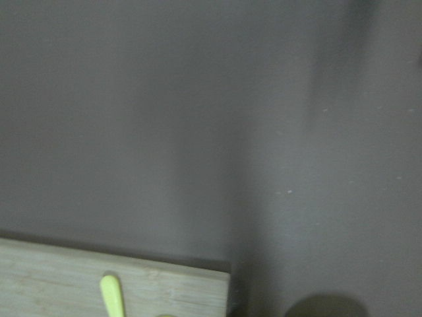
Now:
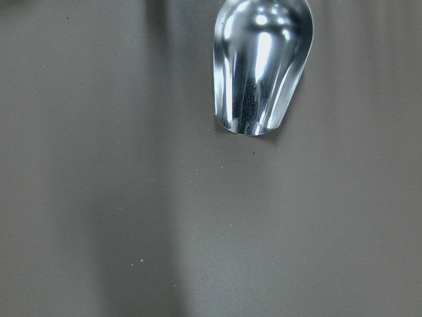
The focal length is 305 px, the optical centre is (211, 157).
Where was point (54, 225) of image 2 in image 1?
[208, 136]
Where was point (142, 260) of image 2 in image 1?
[291, 191]
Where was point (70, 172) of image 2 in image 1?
[236, 84]
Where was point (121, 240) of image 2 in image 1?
[274, 167]
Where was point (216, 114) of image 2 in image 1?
out of view
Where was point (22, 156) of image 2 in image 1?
[188, 57]
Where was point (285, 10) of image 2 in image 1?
out of view
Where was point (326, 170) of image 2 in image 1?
out of view
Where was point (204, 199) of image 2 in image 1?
[377, 143]
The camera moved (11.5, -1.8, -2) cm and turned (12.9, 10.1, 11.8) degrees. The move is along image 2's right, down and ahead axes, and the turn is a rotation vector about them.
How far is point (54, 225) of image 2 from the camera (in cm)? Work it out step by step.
Match in image 1: (208, 136)
Lens distortion: small
Without the rotation = (208, 136) rotated by (-12.9, -10.1, -11.8) degrees = (156, 212)
Parallax in x = 156 - 54 = 102 px
Pixels from centre = 156 - 211 = -55 px
Depth = (focal length * move right - pixels from centre * move ahead) / parallax = (305 * 11.5 - (-55) * (-2)) / 102 = (3507.5 - 110) / 102 = 3397.5 / 102 = 33.3 cm
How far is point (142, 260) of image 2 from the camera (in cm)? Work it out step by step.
Match in image 1: (291, 191)
Lens distortion: small
Without the rotation = (291, 191) rotated by (-12.9, -10.1, -11.8) degrees = (250, 249)
Parallax in x = 250 - 142 = 108 px
Pixels from centre = 250 - 211 = 39 px
Depth = (focal length * move right - pixels from centre * move ahead) / parallax = (305 * 11.5 - 39 * (-2)) / 108 = (3507.5 - (-78)) / 108 = 3585.5 / 108 = 33.2 cm
